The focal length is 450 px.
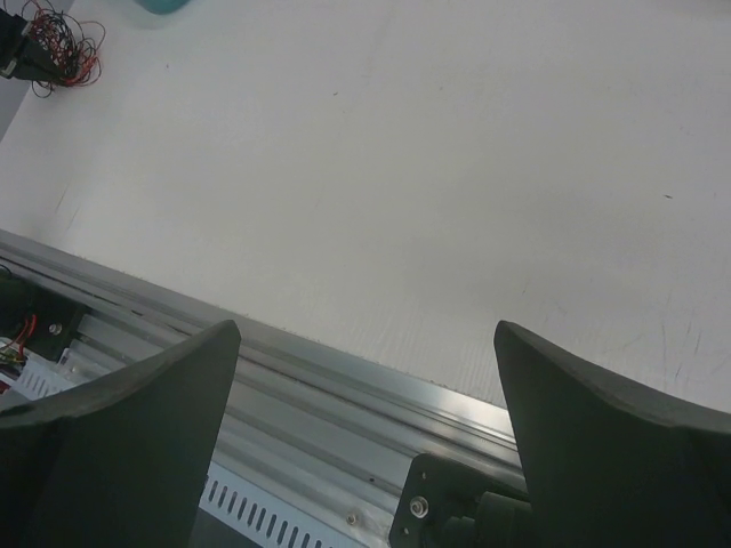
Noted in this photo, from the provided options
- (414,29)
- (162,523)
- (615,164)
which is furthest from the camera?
(414,29)

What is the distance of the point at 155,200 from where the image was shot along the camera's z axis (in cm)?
52.1

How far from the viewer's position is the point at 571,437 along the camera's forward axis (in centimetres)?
9.3

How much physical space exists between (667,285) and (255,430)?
344 mm

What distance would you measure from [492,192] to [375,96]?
16.7cm

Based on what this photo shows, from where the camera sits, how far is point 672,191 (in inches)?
12.92

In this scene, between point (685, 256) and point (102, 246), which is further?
point (102, 246)

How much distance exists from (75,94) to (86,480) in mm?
756

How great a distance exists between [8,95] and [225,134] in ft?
1.570

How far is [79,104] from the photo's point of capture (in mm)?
636

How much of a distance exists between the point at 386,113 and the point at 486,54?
10.8cm

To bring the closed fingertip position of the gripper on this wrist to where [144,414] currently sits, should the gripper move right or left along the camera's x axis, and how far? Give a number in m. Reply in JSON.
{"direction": "left", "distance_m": 0.044}

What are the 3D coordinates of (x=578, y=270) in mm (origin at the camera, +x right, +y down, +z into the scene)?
(156, -4, 332)

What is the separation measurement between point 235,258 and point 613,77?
0.381 metres

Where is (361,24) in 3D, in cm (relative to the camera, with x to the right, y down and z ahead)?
(-0.9, -27.6, 48.9)

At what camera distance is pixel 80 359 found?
1.607 ft

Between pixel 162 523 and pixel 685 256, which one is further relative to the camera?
pixel 685 256

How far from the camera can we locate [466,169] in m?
0.389

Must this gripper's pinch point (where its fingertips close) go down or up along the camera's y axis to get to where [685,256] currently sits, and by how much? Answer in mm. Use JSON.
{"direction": "up", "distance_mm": 31}

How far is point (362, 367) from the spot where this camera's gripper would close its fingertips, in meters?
0.232

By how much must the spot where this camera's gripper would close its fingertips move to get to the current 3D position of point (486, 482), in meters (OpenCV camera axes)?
(0.056, 0.079, 0.056)

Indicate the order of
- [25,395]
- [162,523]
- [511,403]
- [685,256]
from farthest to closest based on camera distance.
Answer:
[25,395], [685,256], [511,403], [162,523]

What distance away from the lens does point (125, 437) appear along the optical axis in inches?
3.17

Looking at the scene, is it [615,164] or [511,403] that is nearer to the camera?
[511,403]

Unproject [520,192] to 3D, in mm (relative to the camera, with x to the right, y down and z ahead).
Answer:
(124, -68, 366)

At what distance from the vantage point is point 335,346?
1.271ft

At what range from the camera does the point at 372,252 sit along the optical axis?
39.9cm
